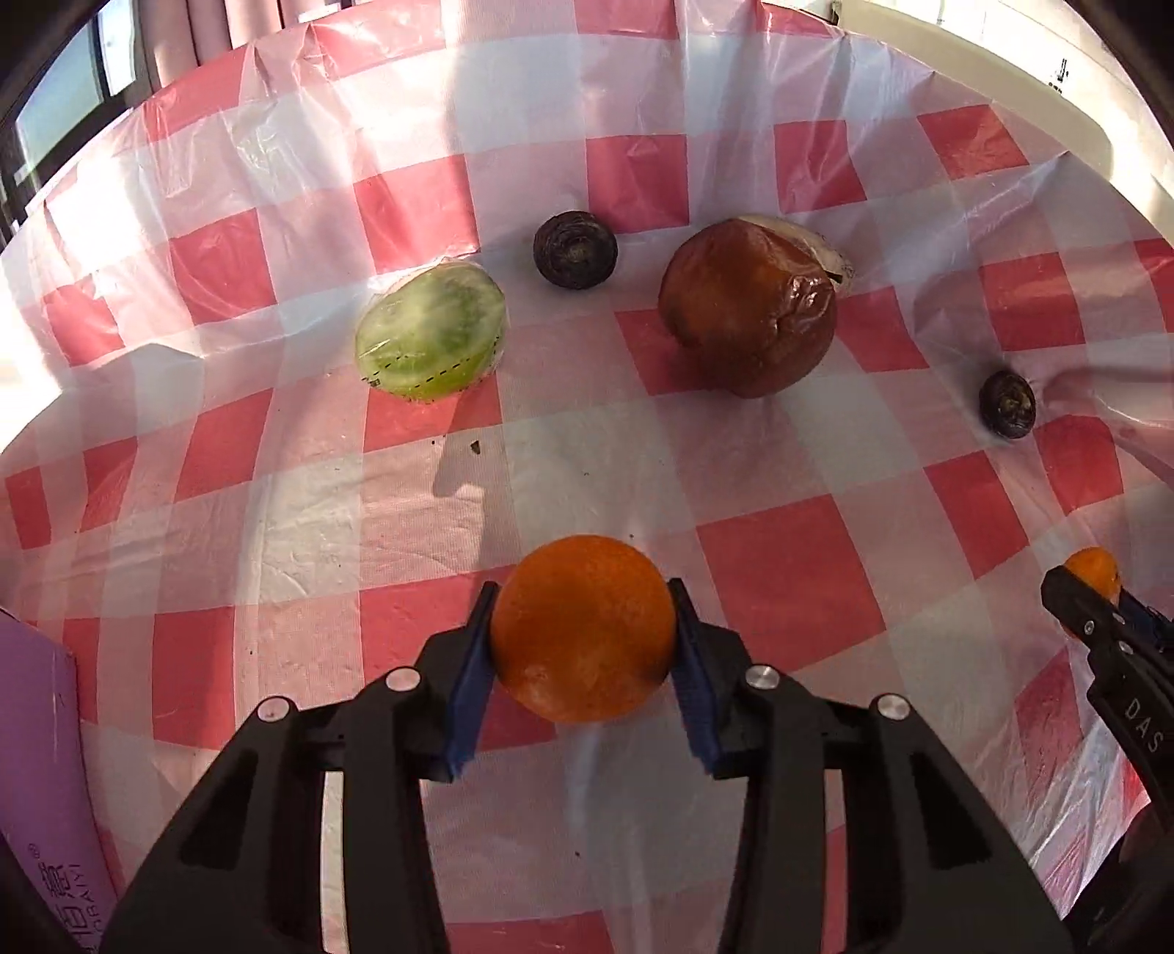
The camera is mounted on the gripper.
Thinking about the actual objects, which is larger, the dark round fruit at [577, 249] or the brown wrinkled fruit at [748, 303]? brown wrinkled fruit
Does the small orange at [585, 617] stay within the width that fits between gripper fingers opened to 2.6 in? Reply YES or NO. YES
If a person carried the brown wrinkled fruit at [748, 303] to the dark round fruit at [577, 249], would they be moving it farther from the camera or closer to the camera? farther
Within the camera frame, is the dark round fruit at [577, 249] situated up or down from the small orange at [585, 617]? up
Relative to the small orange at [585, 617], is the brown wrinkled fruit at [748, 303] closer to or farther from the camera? farther
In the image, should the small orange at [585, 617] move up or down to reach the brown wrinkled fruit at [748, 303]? up
